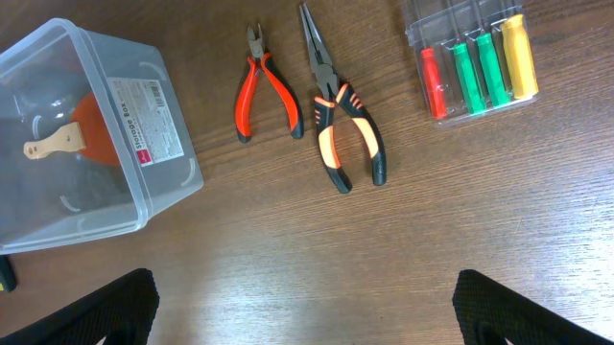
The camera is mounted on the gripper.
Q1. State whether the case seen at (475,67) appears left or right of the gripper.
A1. Relative to my fingers, the case seen at (475,67) is on my right.

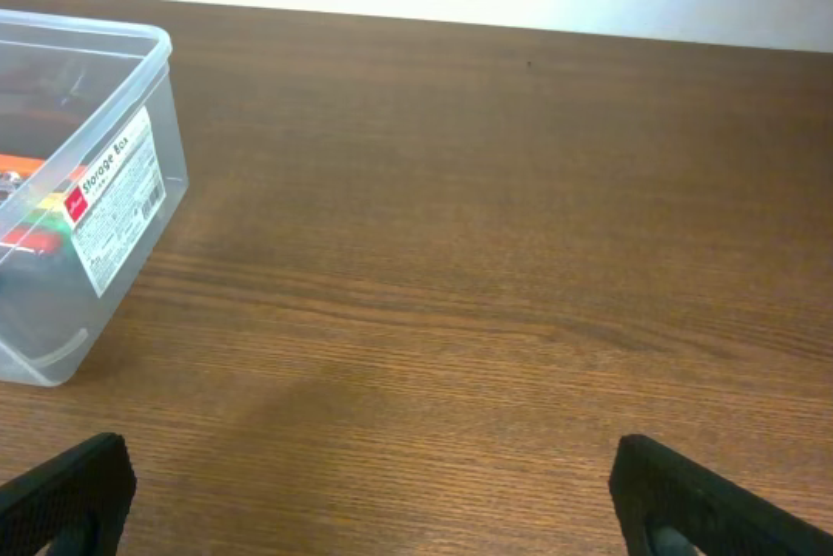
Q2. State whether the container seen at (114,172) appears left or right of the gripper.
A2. Relative to my fingers, the container seen at (114,172) is on my left.

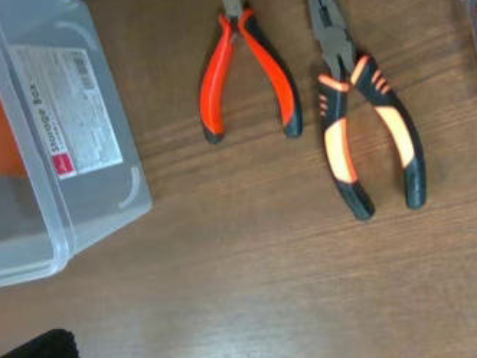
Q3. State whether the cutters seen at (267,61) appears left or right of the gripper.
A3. Relative to my fingers, the cutters seen at (267,61) is on my left.

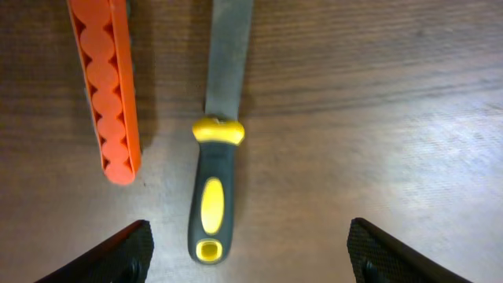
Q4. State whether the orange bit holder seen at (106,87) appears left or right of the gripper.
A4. Relative to my fingers, the orange bit holder seen at (106,87) is on my left.

